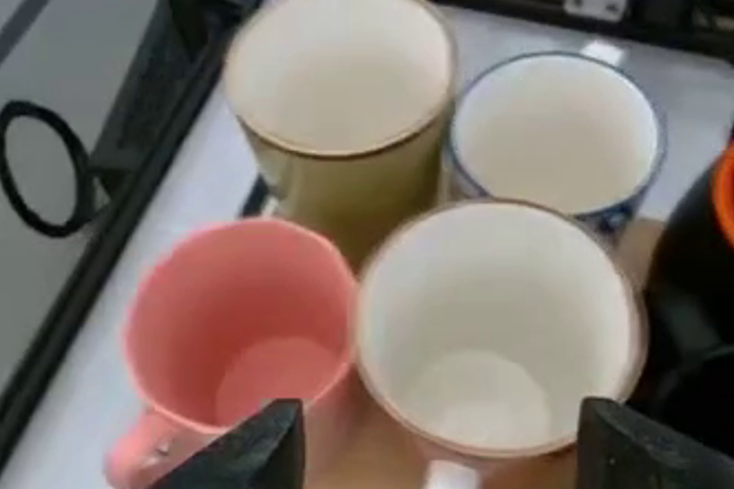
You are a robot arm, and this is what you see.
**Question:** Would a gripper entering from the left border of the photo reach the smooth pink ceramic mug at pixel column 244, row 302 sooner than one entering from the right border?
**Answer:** yes

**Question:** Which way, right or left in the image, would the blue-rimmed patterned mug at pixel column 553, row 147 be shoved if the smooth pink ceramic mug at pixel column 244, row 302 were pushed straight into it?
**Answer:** right

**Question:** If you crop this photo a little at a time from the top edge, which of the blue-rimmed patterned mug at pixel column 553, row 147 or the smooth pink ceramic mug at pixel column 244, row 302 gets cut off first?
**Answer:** the blue-rimmed patterned mug

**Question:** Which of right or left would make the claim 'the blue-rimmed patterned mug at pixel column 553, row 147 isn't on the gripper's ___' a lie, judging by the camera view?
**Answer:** right

